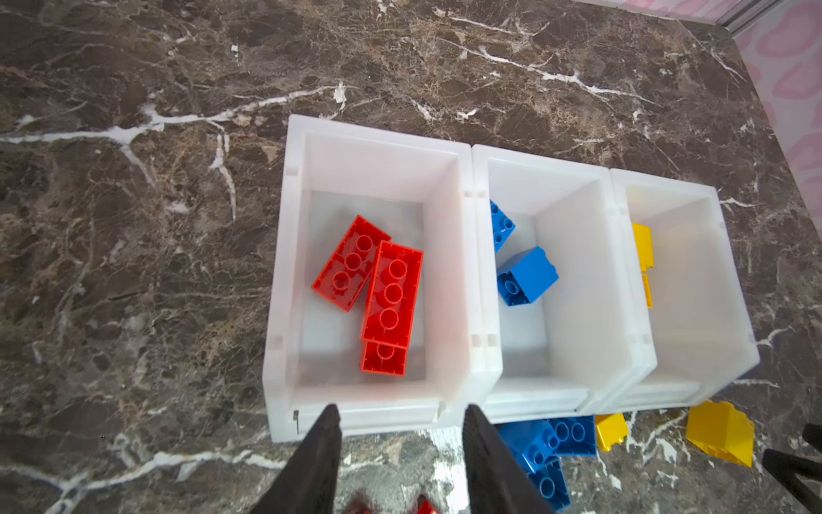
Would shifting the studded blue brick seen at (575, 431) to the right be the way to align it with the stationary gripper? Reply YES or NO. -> NO.
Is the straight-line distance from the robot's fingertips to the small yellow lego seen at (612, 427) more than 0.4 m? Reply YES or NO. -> NO.
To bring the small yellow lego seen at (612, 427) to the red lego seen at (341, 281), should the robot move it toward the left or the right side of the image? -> left
